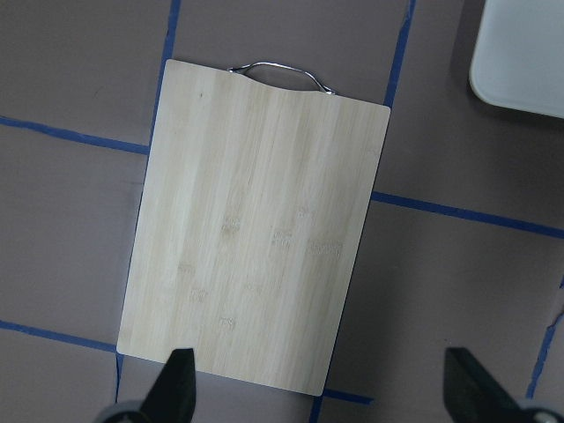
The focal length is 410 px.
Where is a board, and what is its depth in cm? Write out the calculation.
Position in the image: (261, 171)
Edge pixels: (215, 374), (277, 88)
Size in the image = sqrt((277 - 215)^2 + (374 - 88)^2) = 293 px
Real size: about 32.5 cm
Distance from the camera = focal length * real size / size in the image = 410 * 32.5 / 293 = 45.5 cm
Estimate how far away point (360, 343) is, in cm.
47.0
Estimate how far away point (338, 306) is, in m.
0.46
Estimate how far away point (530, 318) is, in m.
0.45
